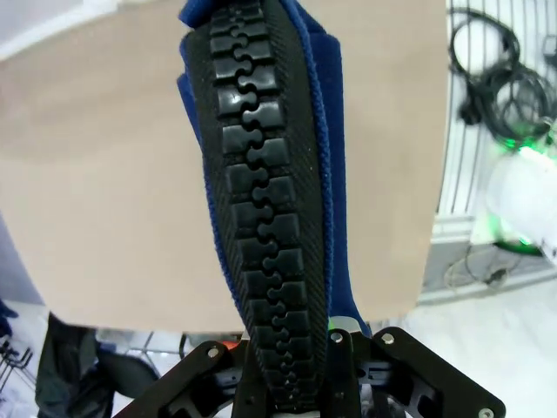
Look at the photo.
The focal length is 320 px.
### What is the true 3D distance from point 467,86 to point 43,200?
Options: 138 cm | 92 cm | 61 cm
61 cm

### What is the true 3D distance from point 403,225 to point 90,332?
Options: 161 cm | 248 cm
161 cm

### What is the true 3D distance from point 155,185 to point 157,114?
Options: 4 cm | 8 cm
8 cm

